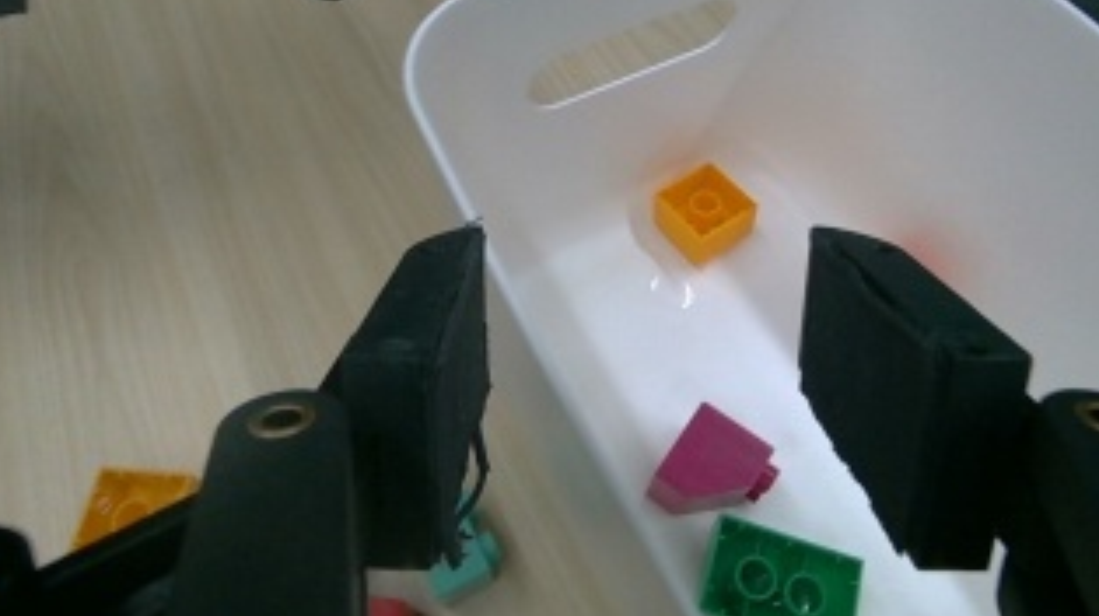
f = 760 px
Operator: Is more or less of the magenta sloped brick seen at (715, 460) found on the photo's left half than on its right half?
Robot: less
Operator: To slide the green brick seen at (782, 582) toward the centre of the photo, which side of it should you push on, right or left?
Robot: right
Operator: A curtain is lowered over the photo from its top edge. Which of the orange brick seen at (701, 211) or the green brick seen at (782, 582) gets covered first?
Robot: the orange brick
